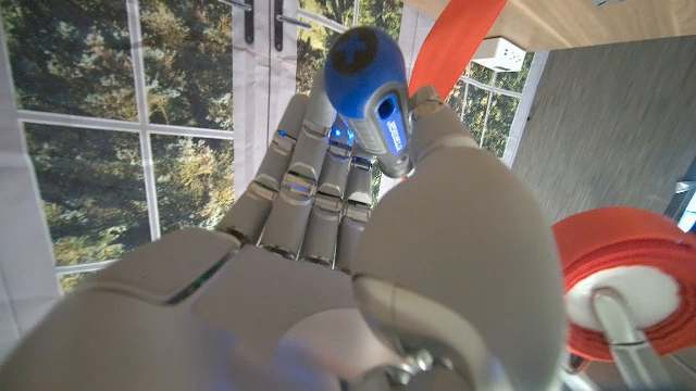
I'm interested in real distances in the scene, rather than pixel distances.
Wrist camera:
Q1. How much is the distance from the spot at (310, 159) to the spot at (194, 221)?
A1. Roughly 39.8 centimetres

Q2. Range to the spot at (605, 152)?
A2. Roughly 138.9 centimetres

Q3. Looking at this photo, is the spot at (194, 221) or the spot at (598, 106) farther from where the picture was taken?
A3. The spot at (598, 106)

Q4. The spot at (632, 255) closer than 7 centimetres to the lens? Yes or no?
A4. No

Q5. Which one is more in the foreground, the spot at (264, 148) or the spot at (310, 159)?
A5. The spot at (310, 159)

Q6. For this image, determine the depth of the spot at (250, 95).
A6. Roughly 40.4 centimetres

